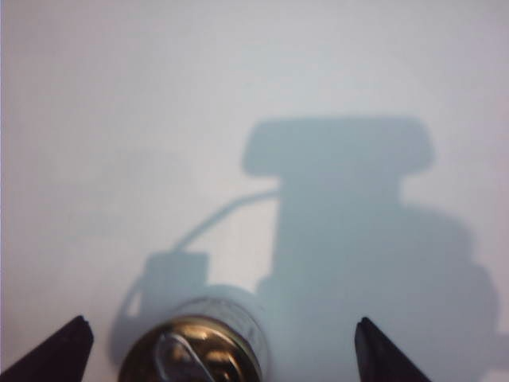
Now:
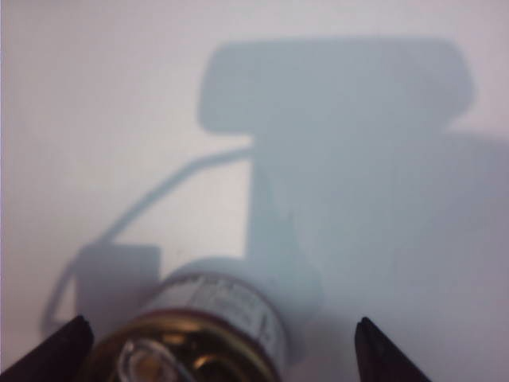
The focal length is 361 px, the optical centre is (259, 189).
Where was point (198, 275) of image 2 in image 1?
[207, 298]
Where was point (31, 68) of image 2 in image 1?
[95, 147]
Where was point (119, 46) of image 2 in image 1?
[159, 136]
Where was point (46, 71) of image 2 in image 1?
[106, 150]
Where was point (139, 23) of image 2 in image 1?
[174, 121]
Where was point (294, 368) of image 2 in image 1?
[275, 372]
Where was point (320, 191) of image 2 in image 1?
[294, 238]
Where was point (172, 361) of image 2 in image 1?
[190, 352]
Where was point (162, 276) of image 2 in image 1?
[179, 299]
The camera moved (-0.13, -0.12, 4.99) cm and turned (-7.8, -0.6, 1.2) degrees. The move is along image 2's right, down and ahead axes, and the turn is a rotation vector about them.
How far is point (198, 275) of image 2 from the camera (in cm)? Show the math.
In image 1: (207, 298)
Lens distortion: small
Without the rotation = (207, 298) rotated by (7.8, 0.6, -1.2) degrees = (214, 247)
Disparity in y = 247 - 275 = -28 px
Pixels from centre = 247 - 189 = 58 px
Depth = (focal length * move down - pixels from centre * move ahead) / disparity = (361 * (-0.12) - 58 * 4.99) / (-28) = (-43.32 - 289.42) / (-28) = -332.74 / (-28) = 11.9 cm
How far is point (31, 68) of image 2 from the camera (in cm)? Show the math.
In image 1: (95, 147)
Lens distortion: small
Without the rotation = (95, 147) rotated by (7.8, 0.6, -1.2) degrees = (94, 100)
Disparity in x = 94 - 31 = 63 px
Pixels from centre = 94 - 259 = -165 px
Depth = (focal length * move right - pixels from centre * move ahead) / disparity = (361 * (-0.13) - (-165) * 4.99) / 63 = (-46.93 - (-823.35)) / 63 = 776.42 / 63 = 12.3 cm
